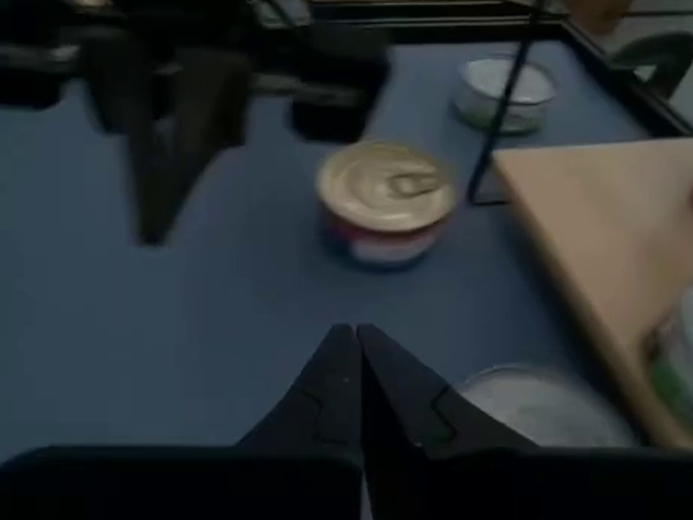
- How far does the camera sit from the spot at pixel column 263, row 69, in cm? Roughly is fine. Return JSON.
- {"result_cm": 21}
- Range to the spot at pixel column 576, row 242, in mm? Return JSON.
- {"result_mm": 289}
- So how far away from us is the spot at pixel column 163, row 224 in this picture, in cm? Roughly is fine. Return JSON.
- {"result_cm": 19}
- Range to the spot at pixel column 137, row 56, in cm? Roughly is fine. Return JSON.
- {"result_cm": 19}
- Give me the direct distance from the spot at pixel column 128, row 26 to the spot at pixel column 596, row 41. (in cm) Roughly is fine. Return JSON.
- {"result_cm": 51}
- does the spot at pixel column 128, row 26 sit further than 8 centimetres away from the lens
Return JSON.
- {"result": true}
